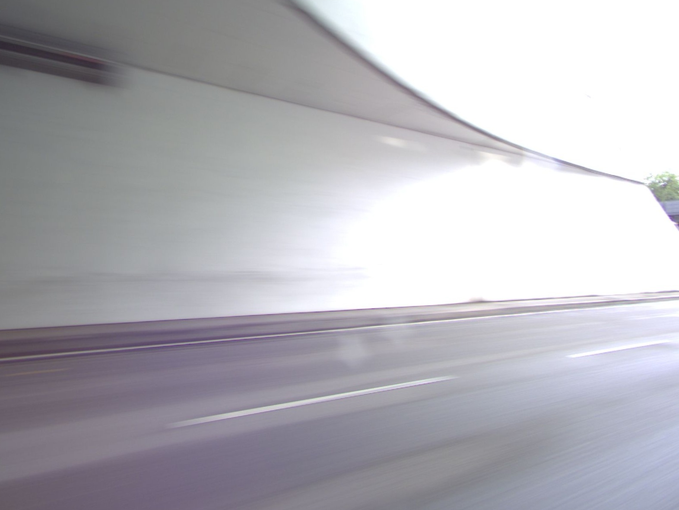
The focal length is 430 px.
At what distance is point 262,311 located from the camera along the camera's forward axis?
8.35 m

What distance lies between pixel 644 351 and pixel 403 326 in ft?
12.4

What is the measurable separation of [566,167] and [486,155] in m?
4.79

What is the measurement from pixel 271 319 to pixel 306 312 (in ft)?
2.65

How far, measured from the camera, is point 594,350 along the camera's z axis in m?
6.83

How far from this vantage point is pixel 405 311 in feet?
33.2

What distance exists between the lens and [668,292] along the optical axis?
18.4 metres

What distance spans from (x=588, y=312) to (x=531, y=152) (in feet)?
20.9

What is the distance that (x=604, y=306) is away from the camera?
12587 millimetres

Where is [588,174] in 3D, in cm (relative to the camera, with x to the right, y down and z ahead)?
(1001, -309, 1765)

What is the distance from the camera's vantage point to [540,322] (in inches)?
366

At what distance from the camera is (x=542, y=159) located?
51.9ft

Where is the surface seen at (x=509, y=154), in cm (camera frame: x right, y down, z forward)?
(573, -328, 1475)

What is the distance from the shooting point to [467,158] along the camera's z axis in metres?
13.5

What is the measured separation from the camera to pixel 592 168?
58.5 ft

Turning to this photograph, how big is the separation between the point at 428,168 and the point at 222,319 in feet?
25.2

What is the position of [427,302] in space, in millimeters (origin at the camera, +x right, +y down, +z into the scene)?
(2167, 1137, 10709)

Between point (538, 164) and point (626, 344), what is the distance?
9750 millimetres
